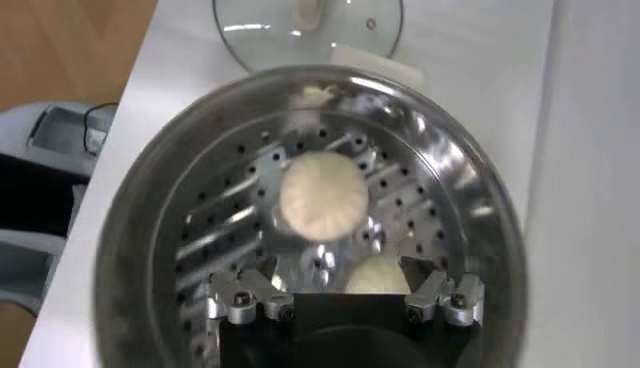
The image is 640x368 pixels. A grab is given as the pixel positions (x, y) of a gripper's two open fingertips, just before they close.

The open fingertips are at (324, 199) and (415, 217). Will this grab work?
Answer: No

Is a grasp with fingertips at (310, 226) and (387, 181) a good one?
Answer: No

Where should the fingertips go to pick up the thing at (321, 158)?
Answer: [[278, 170], [364, 226]]

